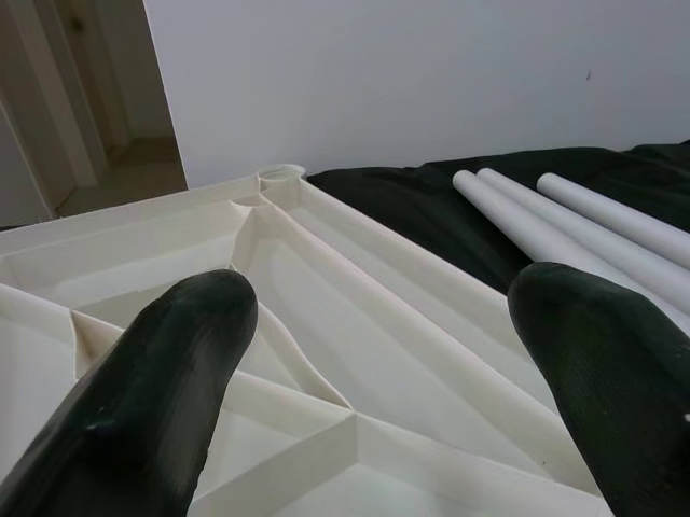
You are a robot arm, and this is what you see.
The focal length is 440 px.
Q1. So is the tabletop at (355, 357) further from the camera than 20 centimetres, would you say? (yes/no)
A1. Yes.

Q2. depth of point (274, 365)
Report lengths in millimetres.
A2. 244

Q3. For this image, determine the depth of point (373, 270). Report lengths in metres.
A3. 0.358

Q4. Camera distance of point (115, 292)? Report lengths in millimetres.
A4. 327

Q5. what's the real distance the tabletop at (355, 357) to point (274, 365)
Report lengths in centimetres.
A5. 5.1

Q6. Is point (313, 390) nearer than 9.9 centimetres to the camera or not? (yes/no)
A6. No.

